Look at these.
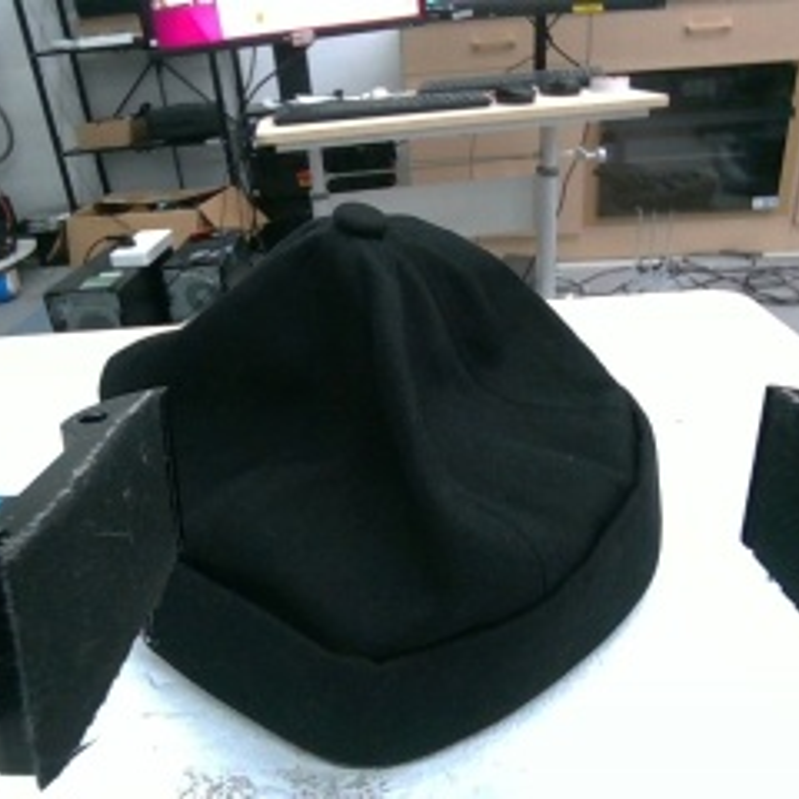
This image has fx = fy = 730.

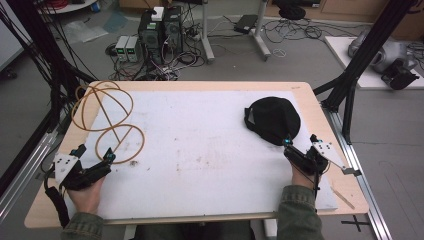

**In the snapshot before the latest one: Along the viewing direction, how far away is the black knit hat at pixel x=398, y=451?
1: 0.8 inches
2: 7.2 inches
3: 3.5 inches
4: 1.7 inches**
2

